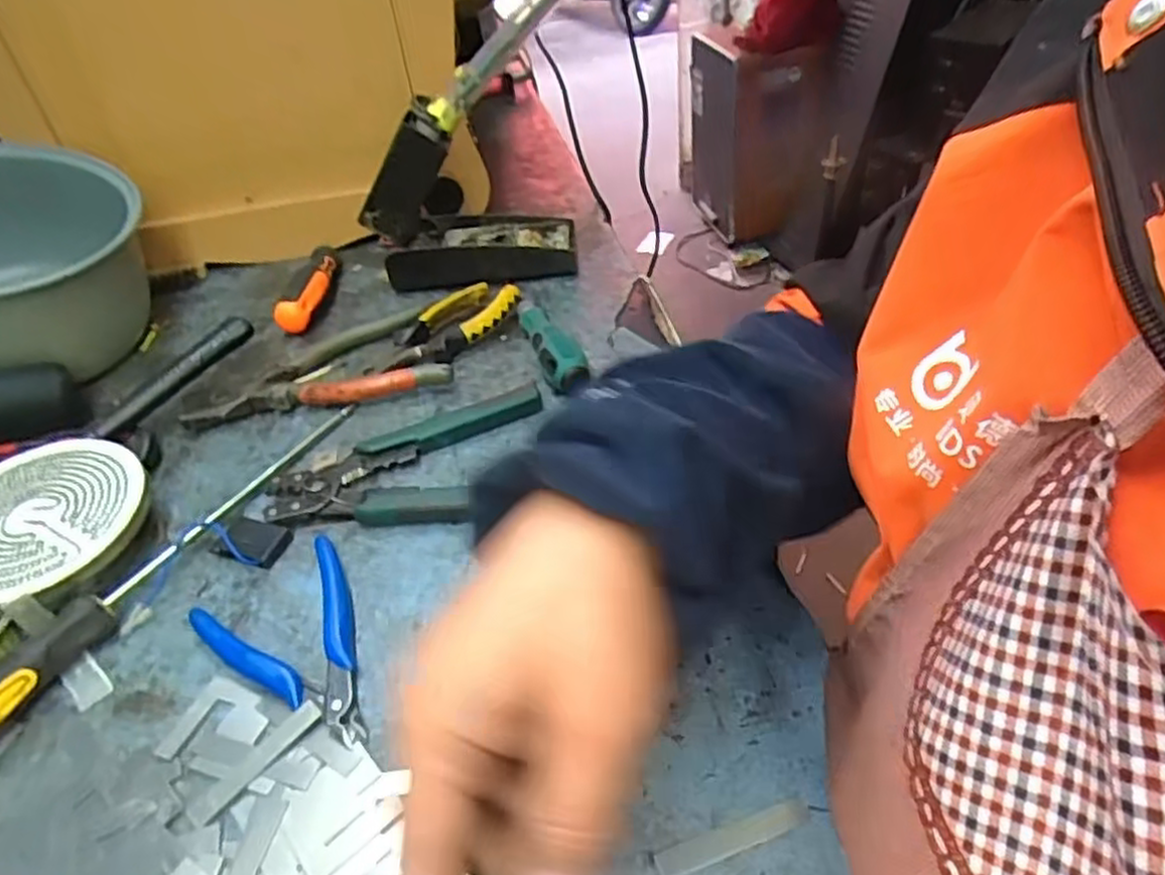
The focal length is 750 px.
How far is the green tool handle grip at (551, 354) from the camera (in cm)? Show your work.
Edges: (524, 302), (567, 394)
Physical size ~ 7.5 cm
Size in pixels = sqrt((567 - 524)**2 + (394 - 302)**2) = 102 px
Depth = focal length * physical size / size in pixels = 750 * 7.5 / 102 = 55.1 cm
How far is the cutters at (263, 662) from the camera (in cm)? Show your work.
Edges: (189, 612), (365, 739)
Physical size ~ 11.1 cm
Size in pixels = sqrt((365 - 189)**2 + (739 - 612)**2) = 217 px
Depth = focal length * physical size / size in pixels = 750 * 11.1 / 217 = 38.4 cm
